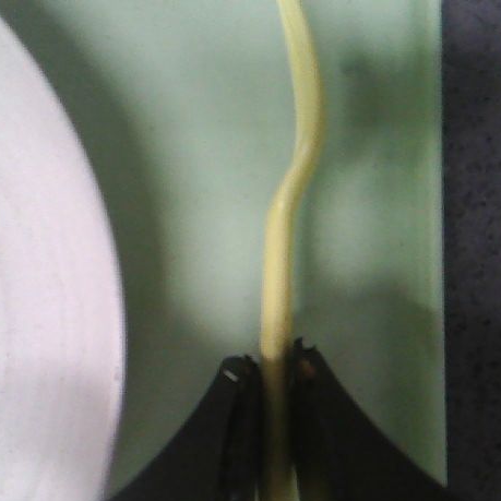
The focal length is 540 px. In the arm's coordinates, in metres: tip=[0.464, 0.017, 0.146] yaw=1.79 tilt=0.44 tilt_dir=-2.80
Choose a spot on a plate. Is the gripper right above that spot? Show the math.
Plate: pixel (21, 341)
Where the gripper would land: (277, 396)
Offset right in the picture ≈ -0.068 m
Offset up in the picture ≈ 0.011 m
Picture right, in the arm's axes = (cos(yaw), sin(yaw)) = (cos(1.79), sin(1.79)) = (-0.217, 0.976)
Picture up, in the arm's axes = (-sin(yaw), cos(yaw)) = (-0.976, -0.217)
Move = offset right * picture right + offset up * picture up = -0.068 * (-0.217, 0.976) + 0.011 * (-0.976, -0.217) = (0.004, -0.069) m
New position = tip + move = (0.464, 0.017) + (0.004, -0.069) = (0.468, -0.052) m
Distance to move = sqrt(0.004^2 + (-0.069)^2) = 0.069 m
Lined up (within 0.02 m)? 0.069 >= 0.02, so no
